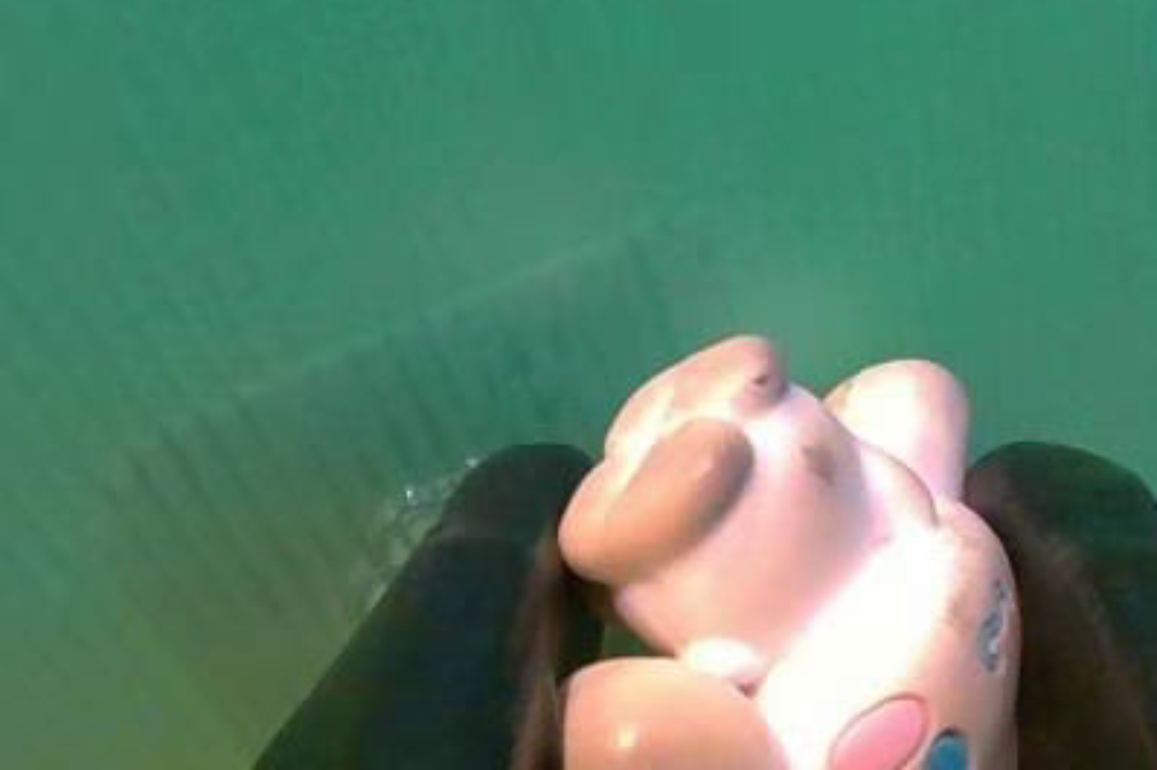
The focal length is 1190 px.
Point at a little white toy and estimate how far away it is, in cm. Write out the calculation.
Position in the image: (812, 748)
Edges: (641, 634), (1018, 634)
Apparent span = 1018 - 641 = 377 px
True span ≈ 2.5 cm
Depth = focal length · true span / apparent span = 1190 · 2.5 / 377 = 7.9 cm
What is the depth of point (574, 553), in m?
0.08
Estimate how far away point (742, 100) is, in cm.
9.9
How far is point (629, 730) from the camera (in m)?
0.07
